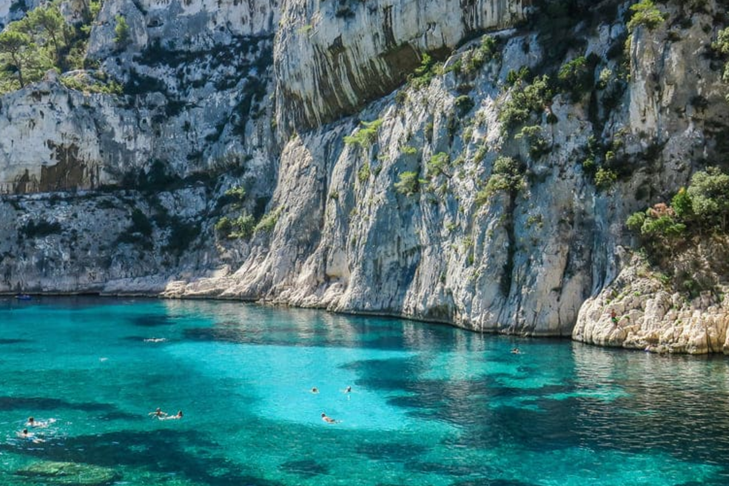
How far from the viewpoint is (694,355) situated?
112 ft

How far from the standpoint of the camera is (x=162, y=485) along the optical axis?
1781 centimetres

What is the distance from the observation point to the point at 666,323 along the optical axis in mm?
35454

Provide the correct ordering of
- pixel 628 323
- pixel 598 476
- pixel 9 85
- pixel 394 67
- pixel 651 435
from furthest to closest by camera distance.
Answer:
1. pixel 9 85
2. pixel 394 67
3. pixel 628 323
4. pixel 651 435
5. pixel 598 476

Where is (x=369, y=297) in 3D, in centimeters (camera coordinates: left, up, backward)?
(-11, -394, -5338)

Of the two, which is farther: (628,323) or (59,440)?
(628,323)

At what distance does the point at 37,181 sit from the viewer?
7406 centimetres

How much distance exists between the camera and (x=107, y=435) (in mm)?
22422

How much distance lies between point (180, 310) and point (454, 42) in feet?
97.6

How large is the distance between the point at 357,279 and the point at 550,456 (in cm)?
3459

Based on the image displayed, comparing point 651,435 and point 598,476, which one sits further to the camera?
point 651,435

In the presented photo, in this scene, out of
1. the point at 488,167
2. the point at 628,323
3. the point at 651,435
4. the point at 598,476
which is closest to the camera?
the point at 598,476

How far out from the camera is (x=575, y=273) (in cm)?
4017

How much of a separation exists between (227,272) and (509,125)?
115 ft

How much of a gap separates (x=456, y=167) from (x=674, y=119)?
13245mm

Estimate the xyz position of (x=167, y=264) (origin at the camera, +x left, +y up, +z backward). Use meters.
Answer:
(20.85, -2.30, -74.82)

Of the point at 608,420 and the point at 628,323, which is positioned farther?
the point at 628,323

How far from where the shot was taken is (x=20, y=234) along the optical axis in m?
71.5

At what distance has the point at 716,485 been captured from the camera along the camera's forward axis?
61.0ft

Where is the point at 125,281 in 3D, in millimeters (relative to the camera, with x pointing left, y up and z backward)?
(24840, -3944, -72918)

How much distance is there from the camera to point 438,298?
47.2m

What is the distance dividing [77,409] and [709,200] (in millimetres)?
28207

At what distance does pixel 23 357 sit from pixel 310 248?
29134 mm
